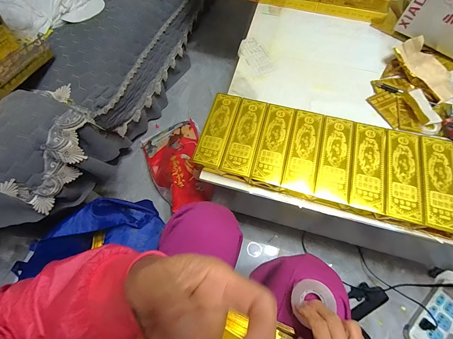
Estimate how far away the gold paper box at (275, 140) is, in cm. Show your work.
Endpoints: (283, 106), (264, 184)
True span ~ 18.3 cm
Span in the image = sqrt((283 - 264)**2 + (184 - 106)**2) = 80 px
Focal length ~ 260 px
Depth = focal length * true span / span in the image = 260 * 18.3 / 80 = 59.5 cm
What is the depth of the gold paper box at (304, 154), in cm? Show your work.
Endpoints: (313, 113), (296, 194)
True span ~ 18.5 cm
Span in the image = sqrt((313 - 296)**2 + (194 - 113)**2) = 83 px
Depth = focal length * true span / span in the image = 260 * 18.5 / 83 = 58.0 cm
